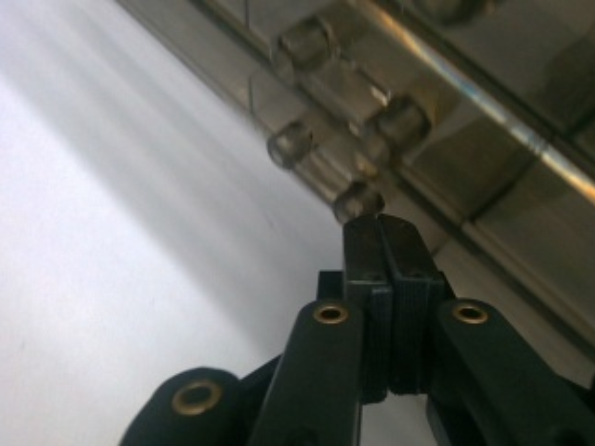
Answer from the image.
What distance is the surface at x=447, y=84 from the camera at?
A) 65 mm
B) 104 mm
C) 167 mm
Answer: A) 65 mm
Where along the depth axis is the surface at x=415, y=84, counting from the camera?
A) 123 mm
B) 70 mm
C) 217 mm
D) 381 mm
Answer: B) 70 mm
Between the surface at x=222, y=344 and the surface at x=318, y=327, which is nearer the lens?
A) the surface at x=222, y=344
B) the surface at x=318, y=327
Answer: B) the surface at x=318, y=327
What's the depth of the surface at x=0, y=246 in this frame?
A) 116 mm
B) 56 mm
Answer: A) 116 mm
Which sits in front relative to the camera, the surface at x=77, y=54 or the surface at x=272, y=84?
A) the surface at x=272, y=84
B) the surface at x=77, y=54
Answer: A) the surface at x=272, y=84
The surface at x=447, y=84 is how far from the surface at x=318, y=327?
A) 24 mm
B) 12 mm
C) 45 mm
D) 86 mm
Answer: C) 45 mm
